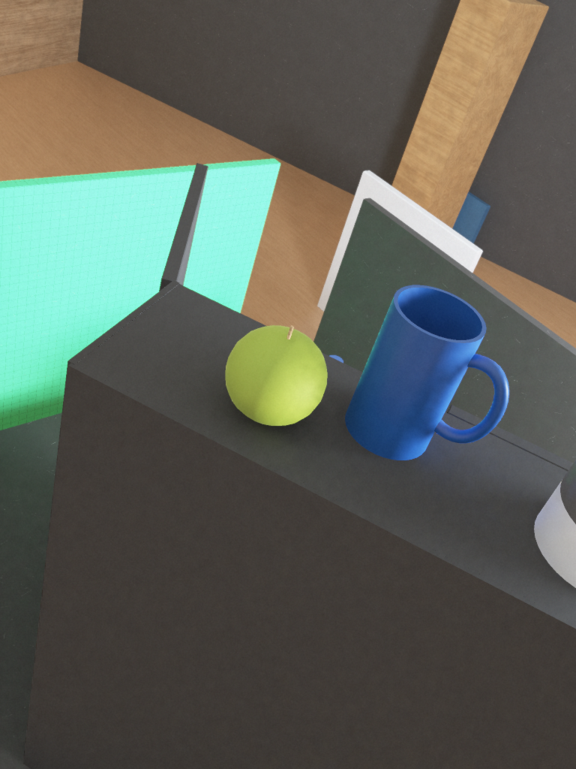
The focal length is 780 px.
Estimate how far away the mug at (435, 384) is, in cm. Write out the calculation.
Real size ≈ 12.2 cm
Edge pixels: (405, 460), (469, 304)
Size in the image = √((469 − 405)² + (460 − 304)²) = 169 px
Depth = focal length × real size / size in the image = 780 × 12.2 / 169 = 56.3 cm
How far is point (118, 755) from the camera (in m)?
0.826
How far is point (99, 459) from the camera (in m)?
0.599
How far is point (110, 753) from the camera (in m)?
0.831
